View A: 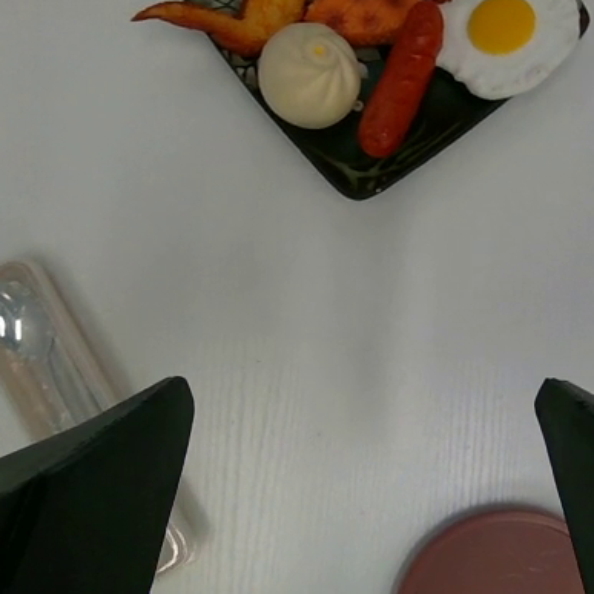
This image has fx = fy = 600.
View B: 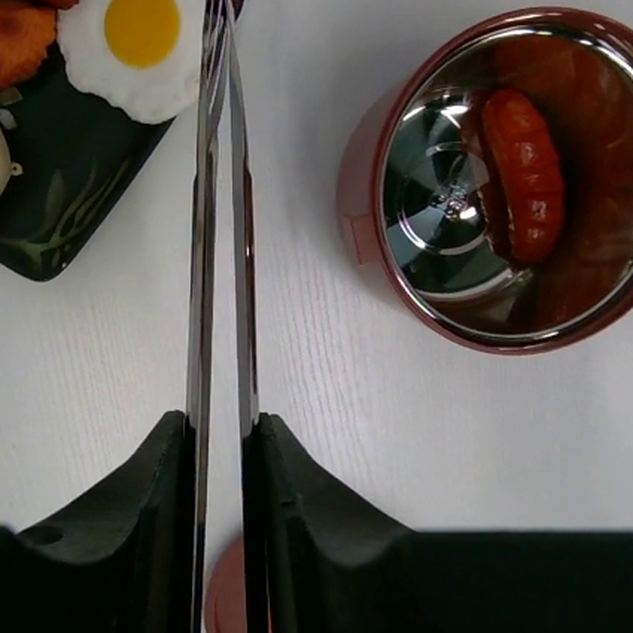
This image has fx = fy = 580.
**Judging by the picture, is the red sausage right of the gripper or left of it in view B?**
right

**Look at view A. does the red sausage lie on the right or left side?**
right

